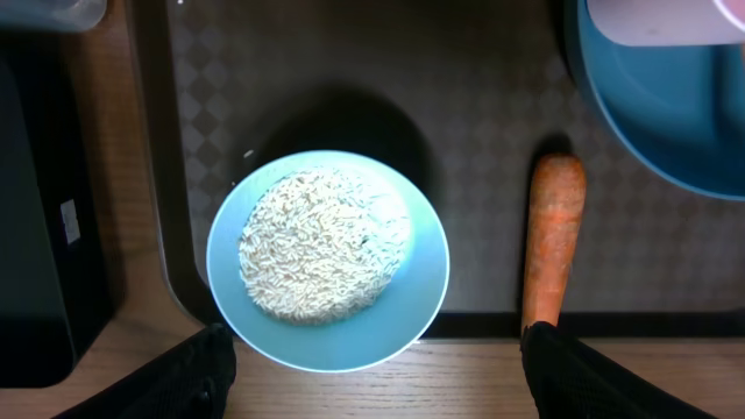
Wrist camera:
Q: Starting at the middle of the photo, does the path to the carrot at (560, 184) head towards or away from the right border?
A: towards
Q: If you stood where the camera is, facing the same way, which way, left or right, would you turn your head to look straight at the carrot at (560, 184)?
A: right
